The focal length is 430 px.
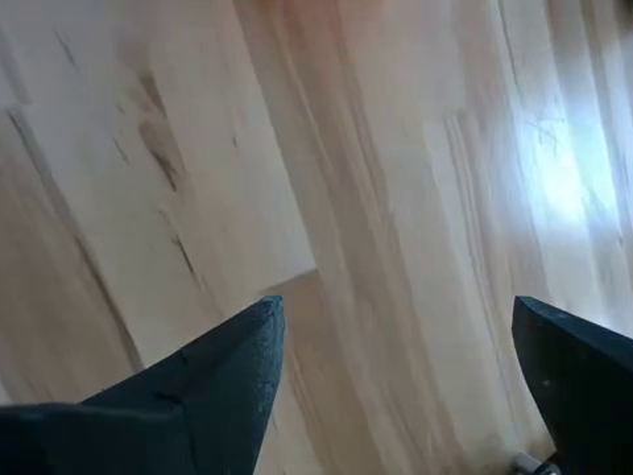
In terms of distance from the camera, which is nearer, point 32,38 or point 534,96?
point 32,38

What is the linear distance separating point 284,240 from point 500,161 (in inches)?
6.13

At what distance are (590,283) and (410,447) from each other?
19.1 cm

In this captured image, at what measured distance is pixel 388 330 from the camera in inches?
9.27

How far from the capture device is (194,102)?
193 mm

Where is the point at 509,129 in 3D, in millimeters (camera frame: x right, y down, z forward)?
(128, -71, 271)

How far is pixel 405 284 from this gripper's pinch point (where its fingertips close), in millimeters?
135

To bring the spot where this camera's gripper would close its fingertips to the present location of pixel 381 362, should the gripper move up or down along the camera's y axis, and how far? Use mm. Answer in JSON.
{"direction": "down", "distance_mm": 51}

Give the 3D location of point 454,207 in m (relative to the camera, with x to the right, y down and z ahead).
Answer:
(0.084, -0.018, 0.253)

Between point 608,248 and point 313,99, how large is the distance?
0.880 ft

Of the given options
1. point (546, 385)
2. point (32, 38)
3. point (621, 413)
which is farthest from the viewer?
point (32, 38)

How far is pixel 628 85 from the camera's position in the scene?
0.326 m

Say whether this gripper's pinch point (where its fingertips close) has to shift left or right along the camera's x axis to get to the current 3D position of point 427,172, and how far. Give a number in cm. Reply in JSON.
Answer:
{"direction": "right", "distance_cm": 4.3}

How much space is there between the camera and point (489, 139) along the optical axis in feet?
0.865

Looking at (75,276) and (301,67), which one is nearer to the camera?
(75,276)

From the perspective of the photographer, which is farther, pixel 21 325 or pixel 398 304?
pixel 398 304

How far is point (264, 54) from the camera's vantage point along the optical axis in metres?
0.205

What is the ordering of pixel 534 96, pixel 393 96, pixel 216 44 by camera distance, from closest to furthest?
pixel 216 44 < pixel 393 96 < pixel 534 96

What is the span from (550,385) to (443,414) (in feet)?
0.619

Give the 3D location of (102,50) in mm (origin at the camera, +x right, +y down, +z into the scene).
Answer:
(-85, -75, 179)

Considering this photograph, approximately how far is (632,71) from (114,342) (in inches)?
16.41

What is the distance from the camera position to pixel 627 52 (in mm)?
324

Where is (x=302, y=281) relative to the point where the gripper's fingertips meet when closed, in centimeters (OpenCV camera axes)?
(-2.9, 0.3, 10.8)

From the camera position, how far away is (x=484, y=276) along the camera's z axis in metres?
0.264

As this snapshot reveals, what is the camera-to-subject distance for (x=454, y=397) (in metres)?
0.256

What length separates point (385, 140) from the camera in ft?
0.763

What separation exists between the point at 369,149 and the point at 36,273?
0.158 meters
